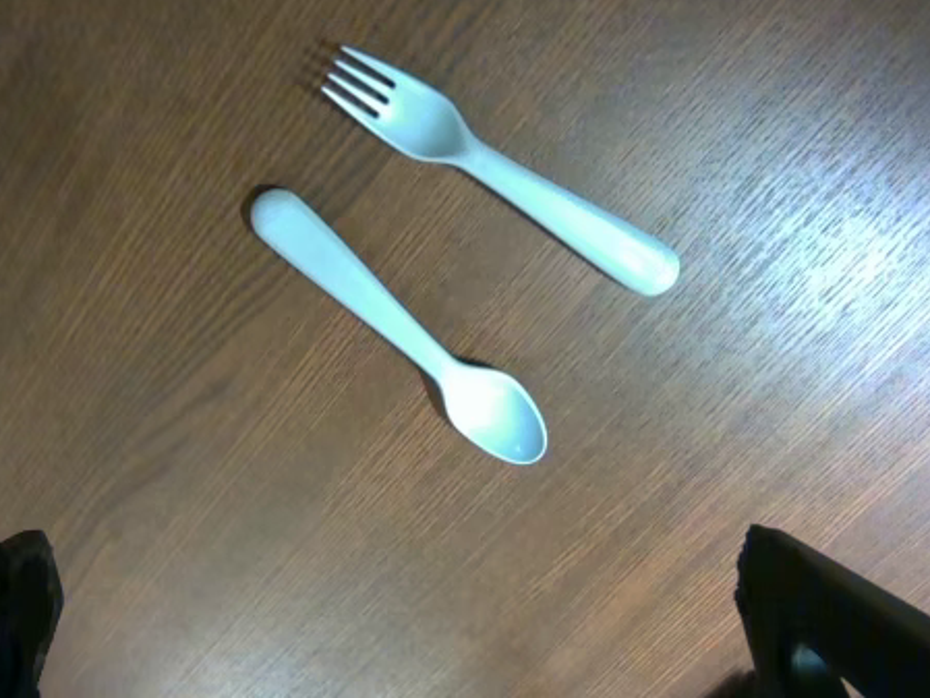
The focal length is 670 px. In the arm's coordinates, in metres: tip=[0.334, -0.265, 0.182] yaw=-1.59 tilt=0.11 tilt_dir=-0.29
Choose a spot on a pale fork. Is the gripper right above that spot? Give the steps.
Pale fork: at (402, 108)
Going straight down, the gripper lands at: (371, 259)
Offset right in the picture ≈ 0.012 m
Offset up in the picture ≈ 0.058 m
Picture right, in the arm's axes = (cos(yaw), sin(yaw)) = (cos(-1.59), sin(-1.59)) = (-0.019, -1.000)
Picture up, in the arm's axes = (-sin(yaw), cos(yaw)) = (1.000, -0.019)
Move = offset right * picture right + offset up * picture up = 0.012 * (-0.019, -1.000) + 0.058 * (1.000, -0.019) = (0.058, -0.013) m
New position = tip + move = (0.334, -0.265) + (0.058, -0.013) = (0.392, -0.278) m
Distance to move = sqrt(0.058^2 + (-0.013)^2) = 0.059 m
Lined up (within 0.02 m)? 0.059 >= 0.02, so no
